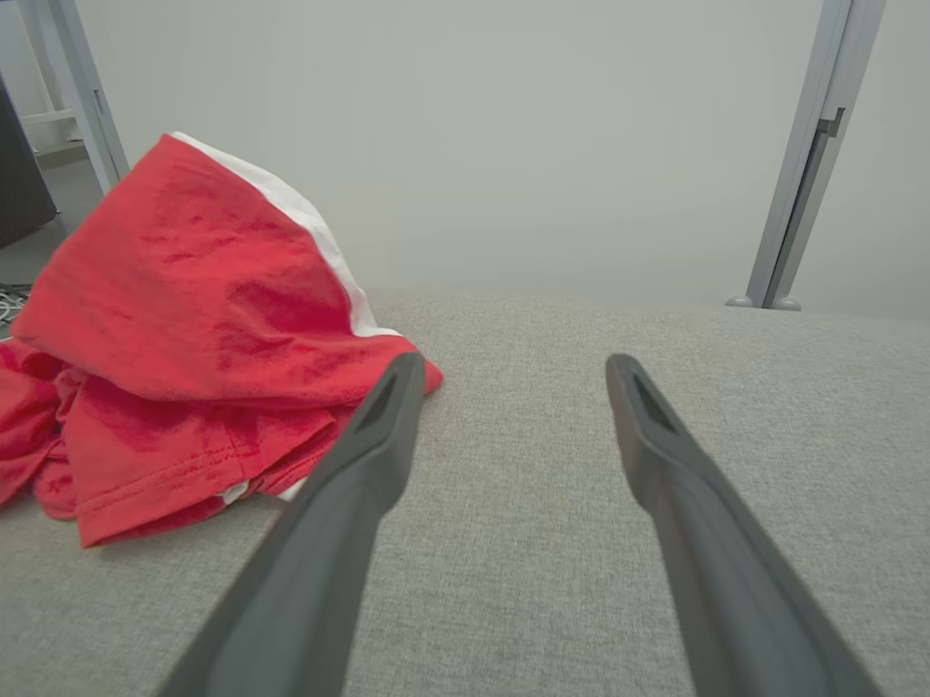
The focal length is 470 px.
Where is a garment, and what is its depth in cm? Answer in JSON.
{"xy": [172, 330], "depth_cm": 19.1}
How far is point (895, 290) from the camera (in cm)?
66.3
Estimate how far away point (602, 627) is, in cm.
17.4
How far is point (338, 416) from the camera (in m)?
0.233
